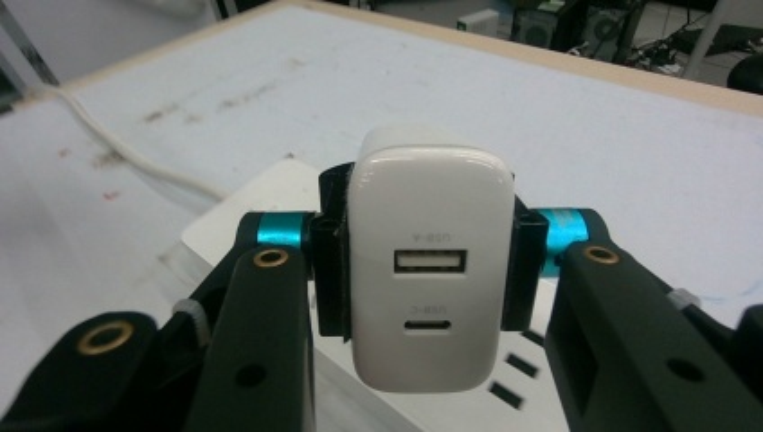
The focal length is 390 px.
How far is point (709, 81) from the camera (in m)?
1.524
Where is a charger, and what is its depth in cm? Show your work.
Pixel: (423, 270)
Edges: (350, 259), (508, 259)
Span in the image = 508 − 350 = 158 px
True span ≈ 3.3 cm
Depth = focal length × true span ÷ span in the image = 390 × 3.3 ÷ 158 = 8.1 cm
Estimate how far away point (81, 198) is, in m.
0.299
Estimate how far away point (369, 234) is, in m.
0.079
